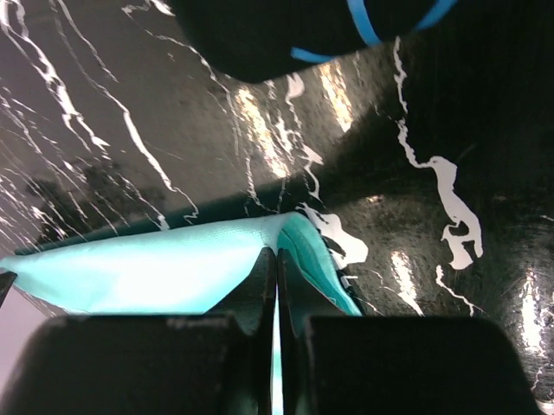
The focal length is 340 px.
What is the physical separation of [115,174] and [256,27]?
15.9 cm

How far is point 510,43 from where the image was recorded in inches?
3.25

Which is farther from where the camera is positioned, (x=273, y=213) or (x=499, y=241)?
(x=273, y=213)

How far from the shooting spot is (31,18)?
156mm

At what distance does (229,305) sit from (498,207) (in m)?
0.092

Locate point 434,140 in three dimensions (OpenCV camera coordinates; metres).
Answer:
(0.049, -0.022, 0.107)

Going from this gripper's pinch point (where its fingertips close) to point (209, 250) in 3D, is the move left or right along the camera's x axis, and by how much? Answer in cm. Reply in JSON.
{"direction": "left", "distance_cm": 4.0}

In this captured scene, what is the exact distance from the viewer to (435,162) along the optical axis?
111mm

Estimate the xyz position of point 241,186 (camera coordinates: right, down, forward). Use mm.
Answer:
(-19, -12, 163)

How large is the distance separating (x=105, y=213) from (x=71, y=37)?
13.7cm

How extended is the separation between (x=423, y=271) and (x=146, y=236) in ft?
0.604

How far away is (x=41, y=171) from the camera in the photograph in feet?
0.860

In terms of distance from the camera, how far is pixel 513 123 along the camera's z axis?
0.306 feet

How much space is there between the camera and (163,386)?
1.18 inches

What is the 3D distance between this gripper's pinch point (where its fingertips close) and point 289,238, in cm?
1.1

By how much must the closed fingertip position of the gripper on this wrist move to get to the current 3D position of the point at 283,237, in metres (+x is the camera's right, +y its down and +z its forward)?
(0.003, -0.008, 0.004)

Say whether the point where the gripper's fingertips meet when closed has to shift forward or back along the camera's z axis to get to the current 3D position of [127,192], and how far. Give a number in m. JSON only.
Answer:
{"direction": "forward", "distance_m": 0.071}

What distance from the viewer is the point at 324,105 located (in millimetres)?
116

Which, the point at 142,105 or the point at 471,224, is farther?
the point at 142,105

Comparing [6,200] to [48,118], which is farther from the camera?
[6,200]

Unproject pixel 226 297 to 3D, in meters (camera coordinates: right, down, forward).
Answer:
(-0.014, 0.023, 0.091)

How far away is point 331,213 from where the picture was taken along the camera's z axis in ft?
0.486

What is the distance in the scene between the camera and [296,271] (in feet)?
0.369

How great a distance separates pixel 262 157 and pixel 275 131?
1.6 centimetres

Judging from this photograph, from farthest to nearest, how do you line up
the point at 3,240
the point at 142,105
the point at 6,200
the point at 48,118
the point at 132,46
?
the point at 3,240, the point at 6,200, the point at 48,118, the point at 142,105, the point at 132,46

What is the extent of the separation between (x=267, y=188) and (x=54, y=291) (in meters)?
0.443

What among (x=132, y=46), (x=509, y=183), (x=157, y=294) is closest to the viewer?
(x=509, y=183)
